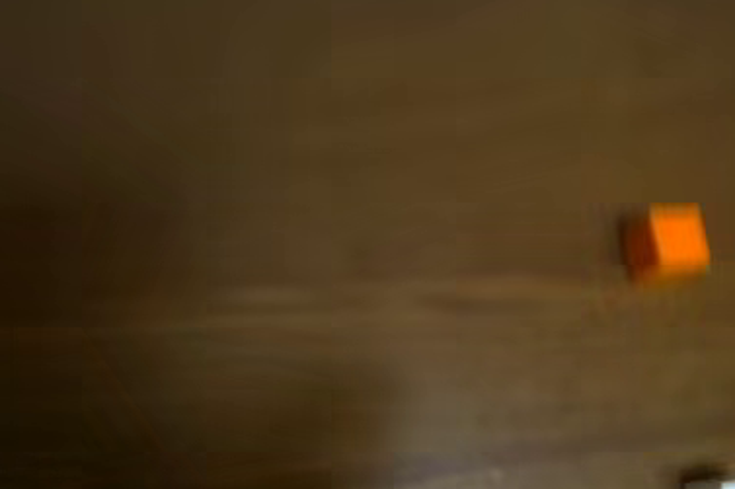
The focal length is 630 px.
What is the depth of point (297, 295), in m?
0.267
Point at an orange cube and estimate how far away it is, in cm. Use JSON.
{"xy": [665, 236], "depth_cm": 29.0}
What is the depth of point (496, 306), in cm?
28.7
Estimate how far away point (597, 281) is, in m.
0.304
